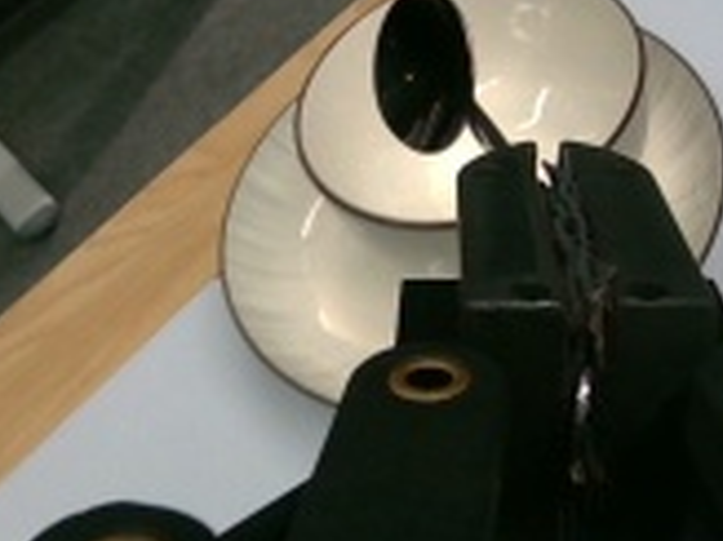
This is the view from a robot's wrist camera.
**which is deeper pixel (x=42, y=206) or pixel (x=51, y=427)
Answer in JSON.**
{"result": "pixel (x=42, y=206)"}

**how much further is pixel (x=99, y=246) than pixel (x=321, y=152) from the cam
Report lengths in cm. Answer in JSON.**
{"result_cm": 15.0}

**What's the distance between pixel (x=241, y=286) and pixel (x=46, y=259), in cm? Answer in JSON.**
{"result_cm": 117.1}

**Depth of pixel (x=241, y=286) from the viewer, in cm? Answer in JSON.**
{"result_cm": 34.1}

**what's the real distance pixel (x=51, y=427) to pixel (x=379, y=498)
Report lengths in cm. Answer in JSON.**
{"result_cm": 36.6}

